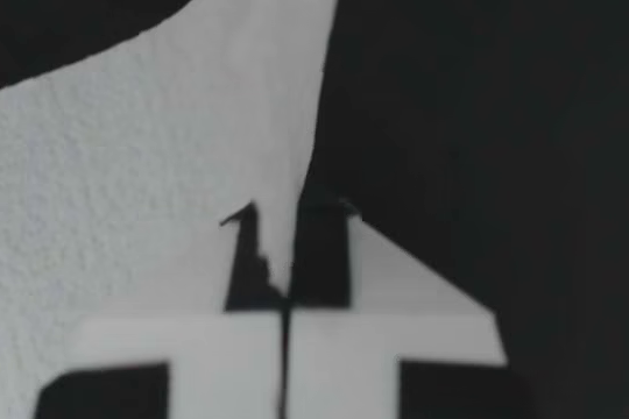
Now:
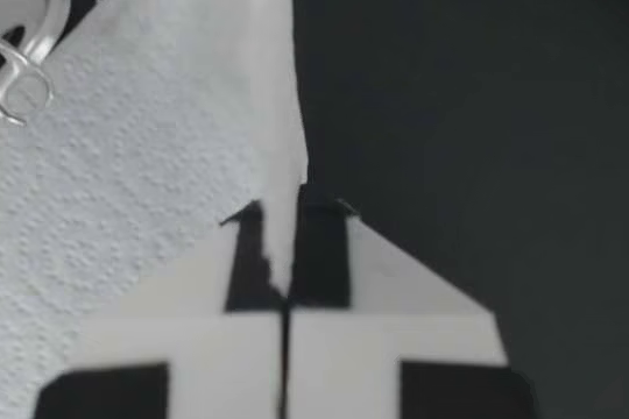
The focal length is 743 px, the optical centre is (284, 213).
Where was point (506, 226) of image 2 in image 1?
out of view
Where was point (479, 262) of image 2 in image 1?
[578, 10]
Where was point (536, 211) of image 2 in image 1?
out of view
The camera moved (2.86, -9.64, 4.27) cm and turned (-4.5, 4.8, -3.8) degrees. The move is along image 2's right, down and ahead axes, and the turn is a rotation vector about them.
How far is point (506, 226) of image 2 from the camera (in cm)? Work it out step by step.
In image 1: out of view, so can't triangulate
Depth by eye ≈ 21.1 cm
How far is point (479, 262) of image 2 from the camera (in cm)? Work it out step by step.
In image 1: (578, 10)
Lens distortion: small
Without the rotation = (578, 10) rotated by (4.5, -4.8, 3.8) degrees = (529, -29)
Shift in y = -29 - 262 = -291 px
Pixels from centre = -29 - 213 = -242 px
Depth = (focal length × move down - pixels from centre × move ahead) / shift = (743 × (-9.64) - (-242) × 4.27) / (-291) = (-7162.52 - (-1033.34)) / (-291) = -6129.18 / (-291) = 21.1 cm
